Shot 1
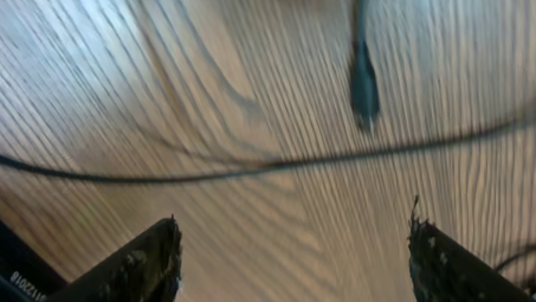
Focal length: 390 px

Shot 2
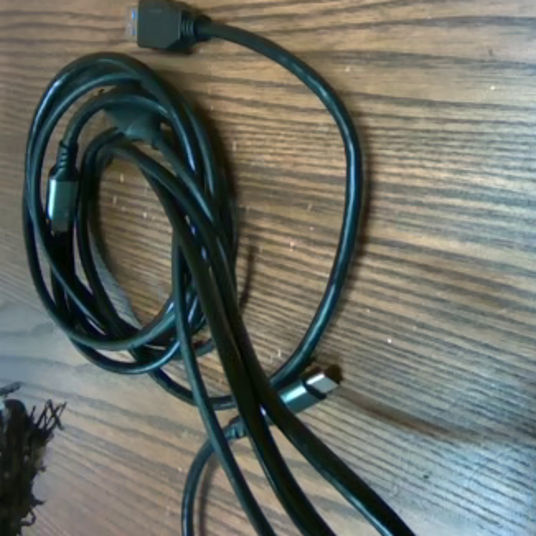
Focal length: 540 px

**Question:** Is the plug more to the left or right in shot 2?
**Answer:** left

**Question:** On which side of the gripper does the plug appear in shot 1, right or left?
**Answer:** right

